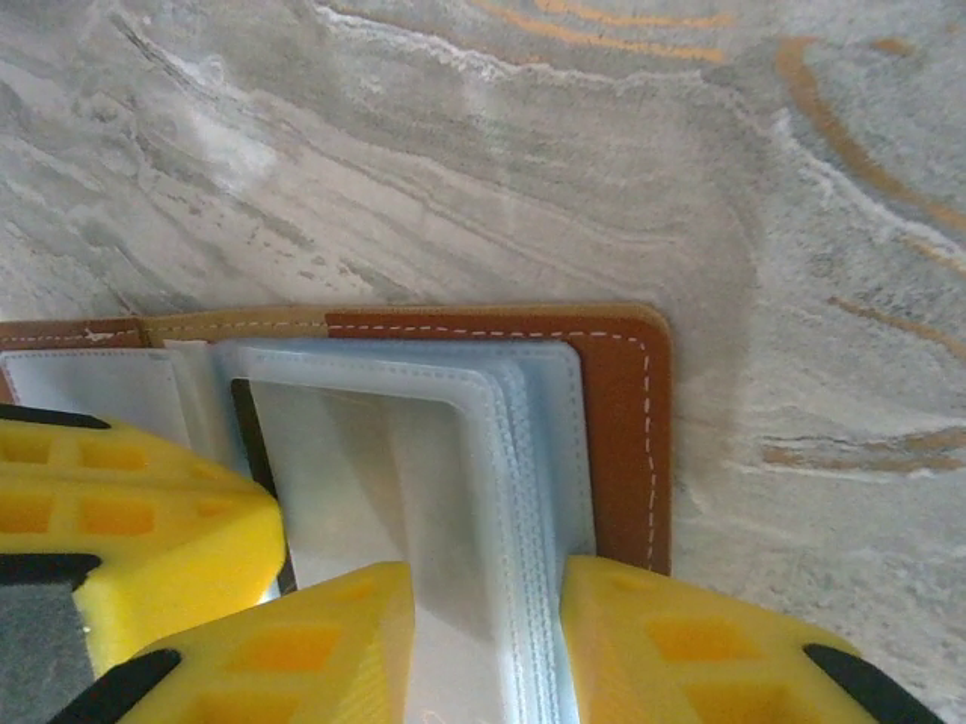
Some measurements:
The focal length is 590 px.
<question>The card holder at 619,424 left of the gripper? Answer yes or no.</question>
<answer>No</answer>
